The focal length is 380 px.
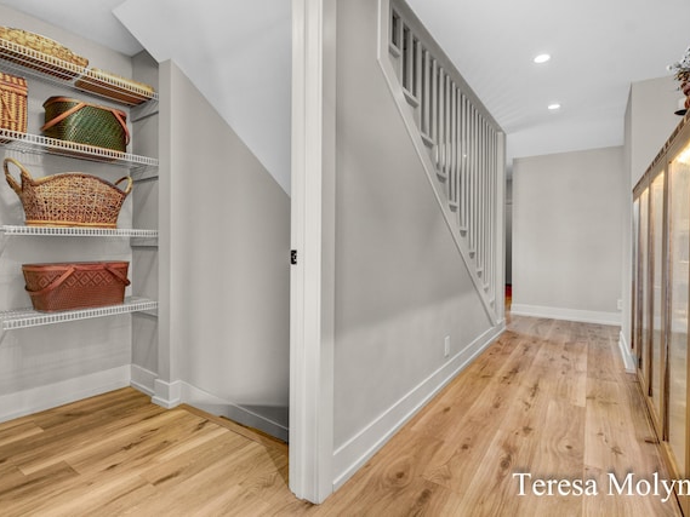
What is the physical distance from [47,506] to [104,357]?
118cm

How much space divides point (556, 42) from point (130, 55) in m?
2.72

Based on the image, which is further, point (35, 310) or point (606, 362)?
point (606, 362)

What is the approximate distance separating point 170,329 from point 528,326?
383 cm

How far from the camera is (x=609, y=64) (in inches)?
103

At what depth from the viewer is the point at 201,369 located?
2267mm

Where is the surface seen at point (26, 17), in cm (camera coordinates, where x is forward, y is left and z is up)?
(208, 170, 129)

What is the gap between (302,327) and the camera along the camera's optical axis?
140cm

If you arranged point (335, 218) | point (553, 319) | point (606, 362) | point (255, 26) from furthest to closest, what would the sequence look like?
point (553, 319) > point (606, 362) > point (255, 26) > point (335, 218)

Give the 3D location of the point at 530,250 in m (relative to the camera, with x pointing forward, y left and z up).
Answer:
(5.19, -2.56, 0.12)

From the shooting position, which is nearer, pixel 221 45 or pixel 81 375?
pixel 221 45

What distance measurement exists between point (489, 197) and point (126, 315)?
3.27m

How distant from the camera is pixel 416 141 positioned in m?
2.17

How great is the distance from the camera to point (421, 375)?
87.6 inches

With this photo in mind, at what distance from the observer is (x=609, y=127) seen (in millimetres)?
3917

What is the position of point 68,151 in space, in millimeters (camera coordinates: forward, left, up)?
(2076, 1476, 569)

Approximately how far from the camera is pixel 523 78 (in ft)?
9.35

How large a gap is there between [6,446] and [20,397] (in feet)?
1.21

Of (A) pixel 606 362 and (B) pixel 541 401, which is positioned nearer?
(B) pixel 541 401

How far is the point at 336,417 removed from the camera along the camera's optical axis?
1.51 meters

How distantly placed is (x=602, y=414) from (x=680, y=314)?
1086 millimetres

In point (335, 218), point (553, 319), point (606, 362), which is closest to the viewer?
point (335, 218)

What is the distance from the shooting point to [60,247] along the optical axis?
2224 millimetres
